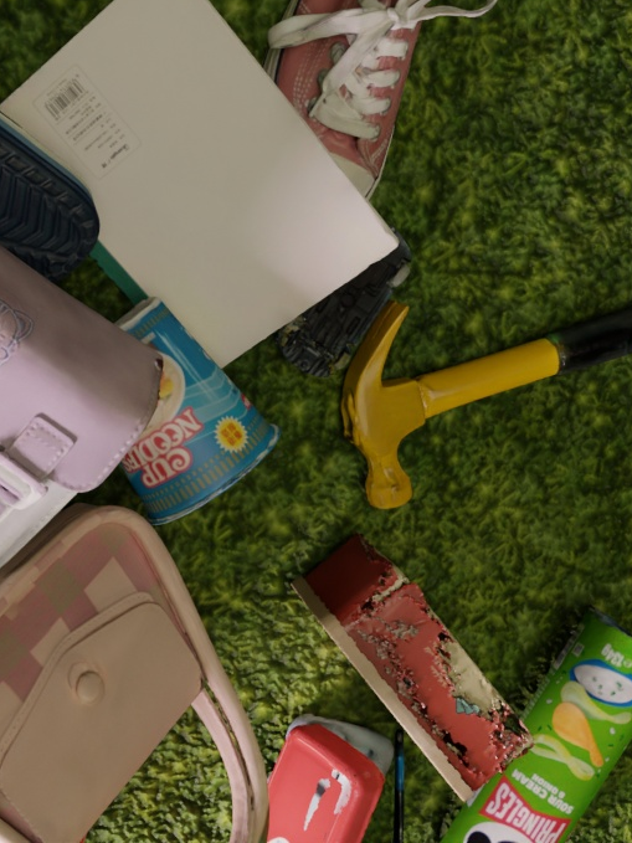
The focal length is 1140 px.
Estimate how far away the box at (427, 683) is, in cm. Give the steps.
Opposite edges: (329, 554), (500, 771)
Real size: about 18.0 cm
Size in pixels = sqrt((500 - 329)^2 + (771 - 554)^2) = 276 px
Distance from the camera = focal length * real size / size in pixels = 1140 * 18.0 / 276 = 74.3 cm
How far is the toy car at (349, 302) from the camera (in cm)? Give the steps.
Opposite edges: (286, 360), (410, 252)
Real size: about 10.4 cm
Size in pixels = sqrt((410 - 286)^2 + (360 - 252)^2) = 164 px
Distance from the camera = focal length * real size / size in pixels = 1140 * 10.4 / 164 = 72.3 cm
